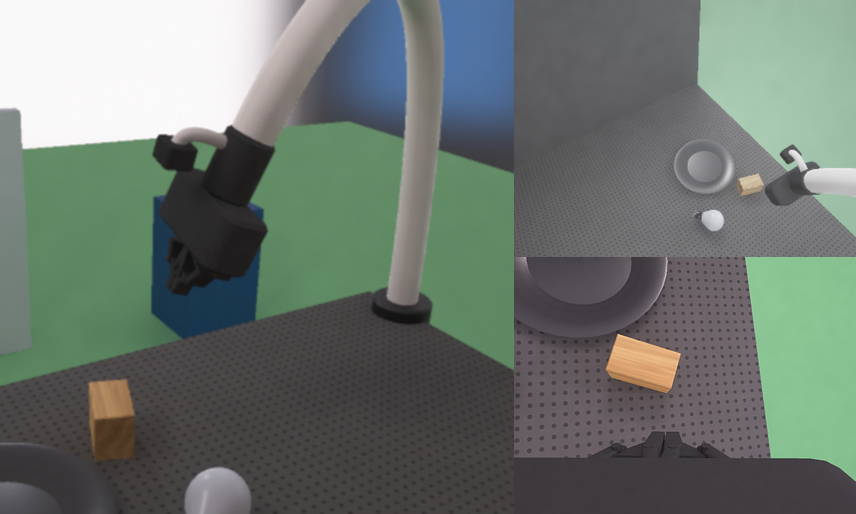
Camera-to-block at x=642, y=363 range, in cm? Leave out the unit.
23.9
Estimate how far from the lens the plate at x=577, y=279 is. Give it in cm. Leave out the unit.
28.6
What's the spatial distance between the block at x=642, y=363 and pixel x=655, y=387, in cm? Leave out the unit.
3.8
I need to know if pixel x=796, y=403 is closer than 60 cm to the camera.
nope
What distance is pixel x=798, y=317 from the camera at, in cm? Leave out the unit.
140.9
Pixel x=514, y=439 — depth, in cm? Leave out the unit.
25.5
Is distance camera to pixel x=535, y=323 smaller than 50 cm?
yep
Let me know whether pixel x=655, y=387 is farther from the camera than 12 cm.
yep
